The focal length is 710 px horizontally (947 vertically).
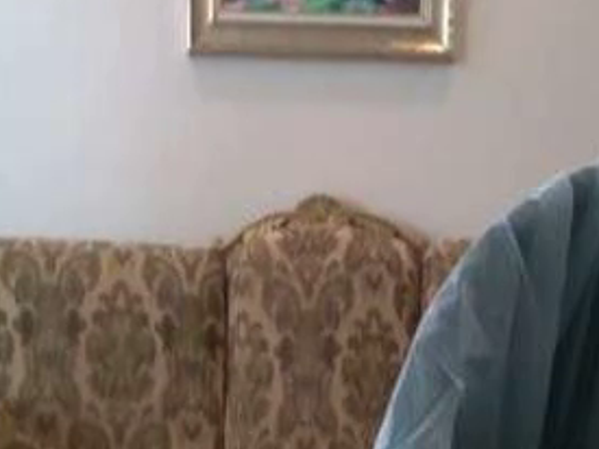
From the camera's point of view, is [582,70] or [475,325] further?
[582,70]

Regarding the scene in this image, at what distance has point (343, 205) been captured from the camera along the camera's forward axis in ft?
6.952

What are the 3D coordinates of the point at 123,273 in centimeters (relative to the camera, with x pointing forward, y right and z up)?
(188.5, -46.4, -9.9)

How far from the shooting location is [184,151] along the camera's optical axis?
2.172m

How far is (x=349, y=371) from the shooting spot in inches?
73.45

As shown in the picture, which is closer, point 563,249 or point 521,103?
point 563,249

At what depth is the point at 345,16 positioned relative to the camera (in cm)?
217.1

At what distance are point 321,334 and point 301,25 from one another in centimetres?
72.7

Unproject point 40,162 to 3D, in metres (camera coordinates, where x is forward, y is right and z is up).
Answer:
(2.162, -0.771, 0.135)

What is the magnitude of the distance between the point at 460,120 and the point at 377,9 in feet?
1.176

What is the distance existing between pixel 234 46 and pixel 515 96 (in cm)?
86.9

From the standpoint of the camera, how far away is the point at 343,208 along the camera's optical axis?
2119mm

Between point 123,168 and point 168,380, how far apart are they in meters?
0.568

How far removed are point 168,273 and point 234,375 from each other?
0.267m

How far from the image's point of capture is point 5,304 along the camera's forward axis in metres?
1.855

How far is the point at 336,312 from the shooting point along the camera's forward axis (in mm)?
1890

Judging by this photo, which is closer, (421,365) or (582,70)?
(421,365)

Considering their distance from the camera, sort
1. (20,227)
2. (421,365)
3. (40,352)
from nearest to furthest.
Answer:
(421,365) < (40,352) < (20,227)

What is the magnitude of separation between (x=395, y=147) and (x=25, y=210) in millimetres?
1124

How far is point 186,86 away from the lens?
2171 millimetres

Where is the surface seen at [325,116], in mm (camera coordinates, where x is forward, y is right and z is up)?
(2183, 80, 244)

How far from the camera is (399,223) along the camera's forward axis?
2189 millimetres

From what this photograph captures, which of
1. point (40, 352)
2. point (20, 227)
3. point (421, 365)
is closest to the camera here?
point (421, 365)
